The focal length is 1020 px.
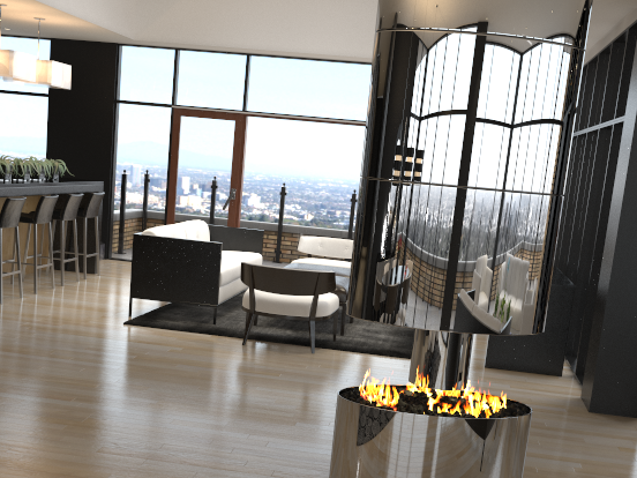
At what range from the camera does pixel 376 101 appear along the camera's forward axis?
433 centimetres

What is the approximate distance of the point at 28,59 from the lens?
34.0 ft

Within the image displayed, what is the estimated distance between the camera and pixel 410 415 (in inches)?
168

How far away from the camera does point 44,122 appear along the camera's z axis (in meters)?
13.6

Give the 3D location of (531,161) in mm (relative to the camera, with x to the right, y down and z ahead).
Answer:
(863, -308, 4257)

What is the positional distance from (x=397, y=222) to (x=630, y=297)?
10.7ft

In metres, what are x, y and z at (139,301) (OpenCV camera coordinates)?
(-1.79, 0.62, 10.11)

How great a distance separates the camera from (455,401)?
4.41 metres

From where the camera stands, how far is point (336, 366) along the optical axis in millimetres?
7805

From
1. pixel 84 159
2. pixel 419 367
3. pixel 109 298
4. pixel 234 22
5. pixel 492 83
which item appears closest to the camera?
pixel 492 83

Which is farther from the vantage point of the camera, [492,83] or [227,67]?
[227,67]

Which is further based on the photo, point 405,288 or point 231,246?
point 231,246

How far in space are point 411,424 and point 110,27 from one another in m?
8.61

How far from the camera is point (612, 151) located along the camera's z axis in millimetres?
8209

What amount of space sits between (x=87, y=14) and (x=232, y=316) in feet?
12.4

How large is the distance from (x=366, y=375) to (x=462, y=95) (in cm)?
127

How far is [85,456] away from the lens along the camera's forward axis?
4.94 metres

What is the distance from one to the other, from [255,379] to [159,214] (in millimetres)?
6678

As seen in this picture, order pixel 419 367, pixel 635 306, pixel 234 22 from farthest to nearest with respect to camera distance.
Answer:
pixel 234 22, pixel 635 306, pixel 419 367

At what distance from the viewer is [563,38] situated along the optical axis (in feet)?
14.0

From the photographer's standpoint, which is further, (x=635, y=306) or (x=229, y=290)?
(x=229, y=290)

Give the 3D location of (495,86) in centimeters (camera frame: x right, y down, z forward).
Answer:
(70, -59, 418)

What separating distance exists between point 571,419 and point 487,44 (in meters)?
3.42
